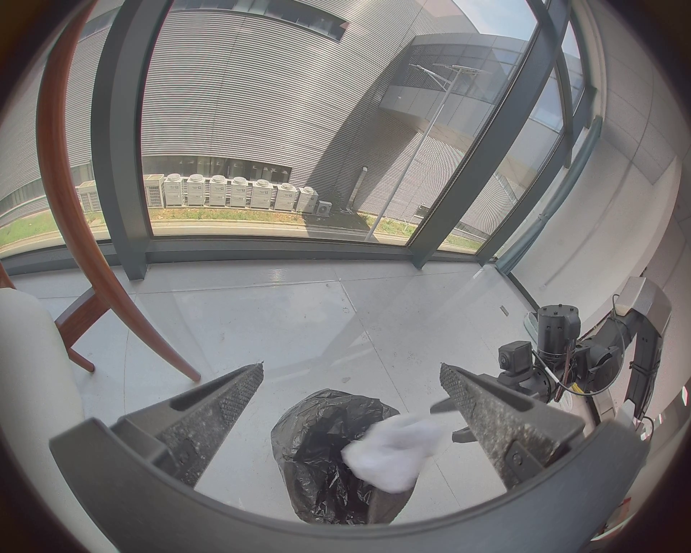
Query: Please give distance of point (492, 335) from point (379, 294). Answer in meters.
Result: About 0.929 meters.
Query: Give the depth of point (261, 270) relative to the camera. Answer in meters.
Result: About 0.703 meters.
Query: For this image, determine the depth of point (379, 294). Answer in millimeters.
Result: About 881 millimeters.
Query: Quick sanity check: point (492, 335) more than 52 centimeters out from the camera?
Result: Yes.
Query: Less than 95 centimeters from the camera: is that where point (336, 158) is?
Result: Yes.
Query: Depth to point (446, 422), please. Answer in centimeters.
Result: About 56.0 centimeters.
